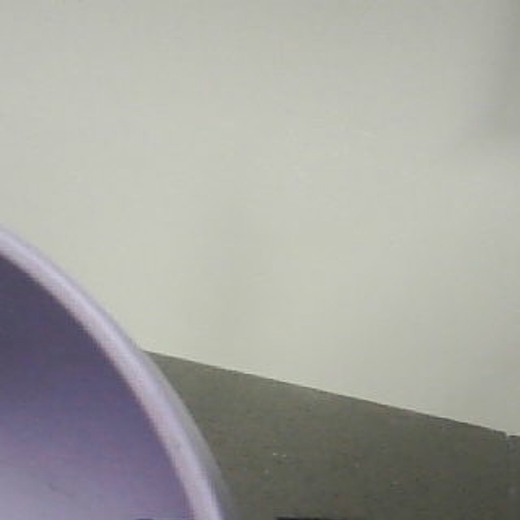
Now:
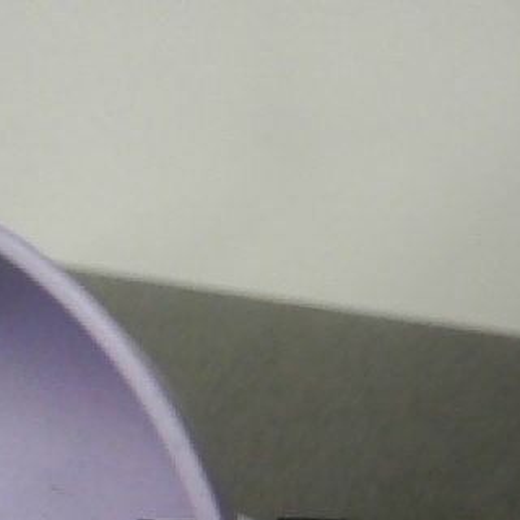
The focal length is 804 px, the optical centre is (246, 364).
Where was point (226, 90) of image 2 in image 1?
[194, 191]
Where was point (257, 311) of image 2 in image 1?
[202, 376]
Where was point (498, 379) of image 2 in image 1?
[400, 443]
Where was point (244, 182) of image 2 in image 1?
[201, 267]
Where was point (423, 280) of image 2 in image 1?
[343, 361]
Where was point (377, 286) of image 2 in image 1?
[305, 363]
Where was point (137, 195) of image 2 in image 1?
[106, 270]
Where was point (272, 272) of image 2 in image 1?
[217, 344]
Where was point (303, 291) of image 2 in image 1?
[241, 363]
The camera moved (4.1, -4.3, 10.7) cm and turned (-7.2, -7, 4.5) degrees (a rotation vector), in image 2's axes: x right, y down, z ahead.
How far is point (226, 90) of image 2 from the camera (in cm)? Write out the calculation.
Match in image 1: (194, 191)
Lens distortion: small
Without the rotation = (194, 191) rotated by (7.2, 7, -4.5) degrees = (274, 83)
Parallax in x = 274 - 226 = 48 px
Pixels from centre = 274 - 246 = 28 px
Depth = (focal length * move right - pixels from centre * move ahead) / parallax = (804 * 4.1 - 28 * 10.7) / 48 = (3296.4 - 299.6) / 48 = 2996.8 / 48 = 62.4 cm
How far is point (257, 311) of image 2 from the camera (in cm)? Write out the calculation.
Match in image 1: (202, 376)
Lens distortion: small
Without the rotation = (202, 376) rotated by (7.2, 7, -4.5) degrees = (298, 274)
Parallax in x = 298 - 257 = 41 px
Pixels from centre = 298 - 246 = 52 px
Depth = (focal length * move right - pixels from centre * move ahead) / parallax = (804 * 4.1 - 52 * 10.7) / 41 = (3296.4 - 556.4) / 41 = 2740 / 41 = 66.8 cm
